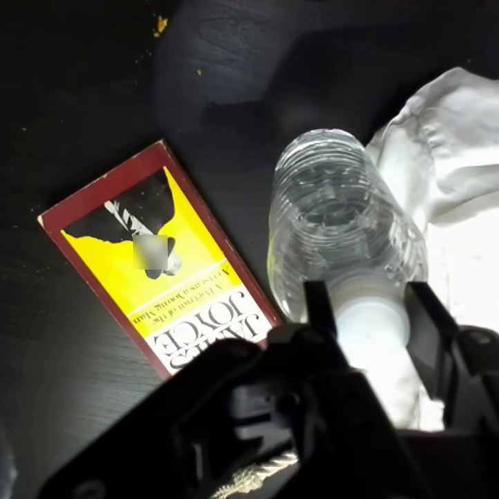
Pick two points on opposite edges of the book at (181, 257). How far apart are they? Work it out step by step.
True size ~ 10.6 cm
Edges: (106, 308), (222, 231)
Apparent size = sqrt((222 - 106)**2 + (308 - 231)**2) = 139 px
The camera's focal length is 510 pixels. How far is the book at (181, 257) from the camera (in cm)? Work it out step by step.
Depth = focal length * true size / apparent size = 510 * 10.6 / 139 = 38.9 cm
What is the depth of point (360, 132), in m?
0.354
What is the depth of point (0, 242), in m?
0.376
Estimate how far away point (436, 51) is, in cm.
33.6
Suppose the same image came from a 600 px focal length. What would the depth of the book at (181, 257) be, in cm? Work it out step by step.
Depth = focal length * true size / apparent size = 600 * 10.6 / 139 = 45.8 cm
